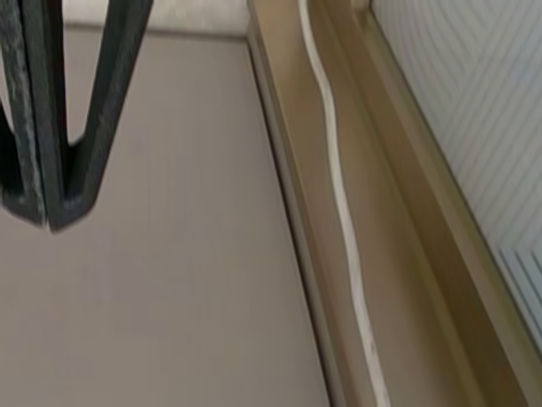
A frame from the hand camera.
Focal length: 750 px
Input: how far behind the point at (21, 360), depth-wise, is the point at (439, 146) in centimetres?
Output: 11.5 cm.
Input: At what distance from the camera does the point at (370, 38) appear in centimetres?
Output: 73.6 cm.
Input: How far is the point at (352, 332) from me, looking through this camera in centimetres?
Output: 51.9 cm.
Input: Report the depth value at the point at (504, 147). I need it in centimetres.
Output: 51.8 cm.
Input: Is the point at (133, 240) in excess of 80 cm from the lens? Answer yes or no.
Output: No.
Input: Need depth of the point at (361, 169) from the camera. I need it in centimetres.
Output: 65.3 cm.
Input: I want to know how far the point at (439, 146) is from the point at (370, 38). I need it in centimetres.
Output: 17.6 cm.
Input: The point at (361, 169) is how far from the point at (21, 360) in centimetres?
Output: 32.1 cm.
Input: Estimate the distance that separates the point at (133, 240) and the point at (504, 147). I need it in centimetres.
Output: 27.8 cm.
